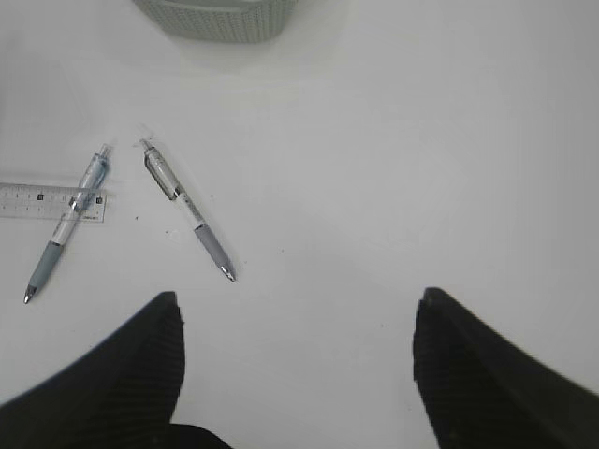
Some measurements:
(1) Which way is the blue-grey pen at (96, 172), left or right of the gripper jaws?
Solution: left
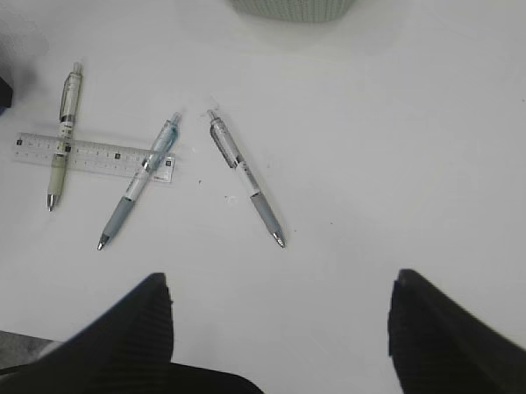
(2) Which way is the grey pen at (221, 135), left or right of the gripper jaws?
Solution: left
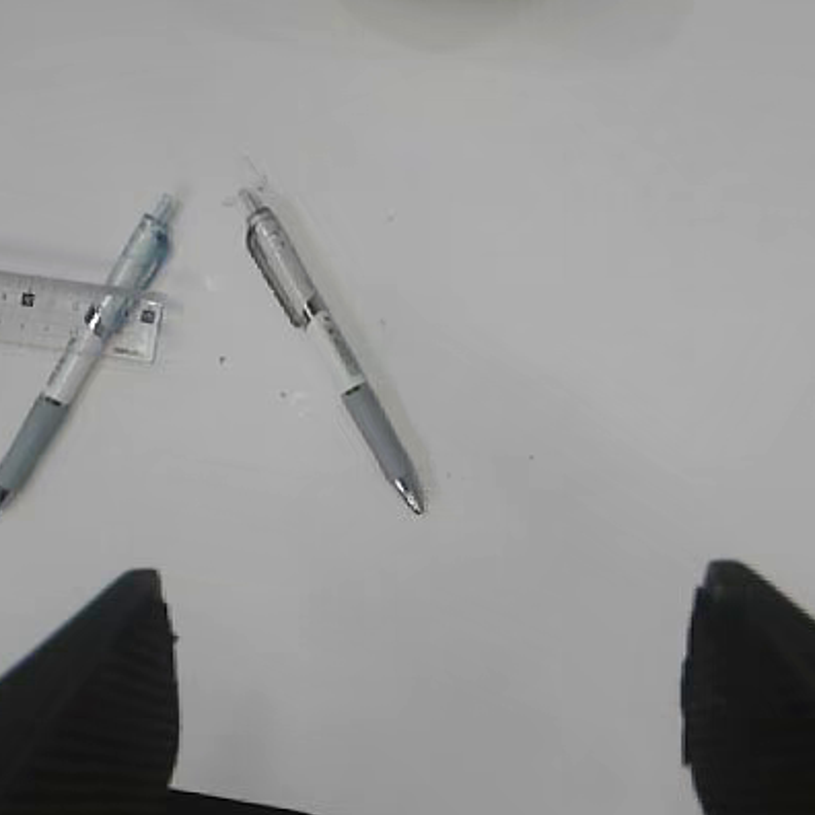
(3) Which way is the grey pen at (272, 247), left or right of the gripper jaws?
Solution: left
